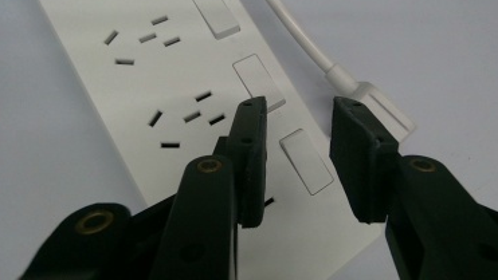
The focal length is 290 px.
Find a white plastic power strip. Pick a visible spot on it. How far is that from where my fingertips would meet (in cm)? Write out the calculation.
Where the fingertips would meet: pixel (306, 124), depth ≈ 11.2 cm
White plastic power strip: pixel (171, 55), depth ≈ 13.7 cm
Ahead = object depth - fingertip depth = 13.7 - 11.2 = 2.5 cm
Right of the fingertips ≈ -6.2 cm
Down from the fingertips ≈ -3.2 cm
Total distance = √(ahead² + right² + down²) = √(2.5² + (-6.2)² + (-3.2)²) = 7.4 cm
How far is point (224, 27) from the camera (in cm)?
14.6
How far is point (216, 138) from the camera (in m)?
0.132
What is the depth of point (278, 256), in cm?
12.4
